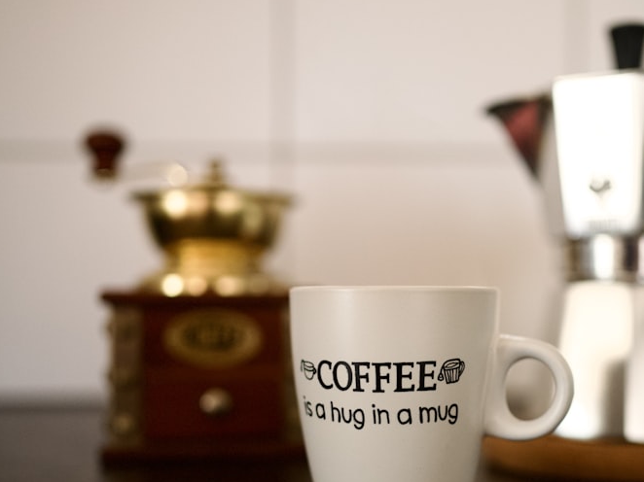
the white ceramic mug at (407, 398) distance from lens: 436 mm
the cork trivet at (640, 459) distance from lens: 532 mm
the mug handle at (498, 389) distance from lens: 464 mm
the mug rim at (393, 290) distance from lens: 432 mm
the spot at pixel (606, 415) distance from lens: 552 mm
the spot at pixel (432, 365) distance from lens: 438 mm
